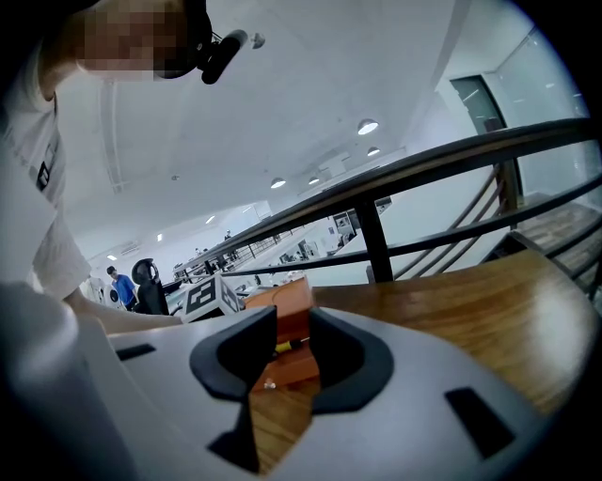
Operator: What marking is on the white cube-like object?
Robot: Black and white square marker patterns
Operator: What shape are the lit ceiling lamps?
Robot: Round
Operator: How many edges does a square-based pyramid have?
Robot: A square-based pyramid has eight edges.
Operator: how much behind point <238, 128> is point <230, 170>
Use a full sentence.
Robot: Measured from the camera, point <230, 170> sits behind point <238, 128> by 1.07 m.
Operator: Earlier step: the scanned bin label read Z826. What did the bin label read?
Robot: The bin label read Z826.
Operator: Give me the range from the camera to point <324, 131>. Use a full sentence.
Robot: Measured from the camera, point <324, 131> is 3.29 m away.
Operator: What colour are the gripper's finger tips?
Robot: Black
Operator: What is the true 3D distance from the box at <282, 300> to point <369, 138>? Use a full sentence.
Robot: Point <369, 138> lies at a distance from the box at <282, 300> of about 5.32 m.
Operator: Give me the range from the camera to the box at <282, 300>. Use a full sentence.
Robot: The estimated depth of the box at <282, 300> from the camera is 0.35 m.
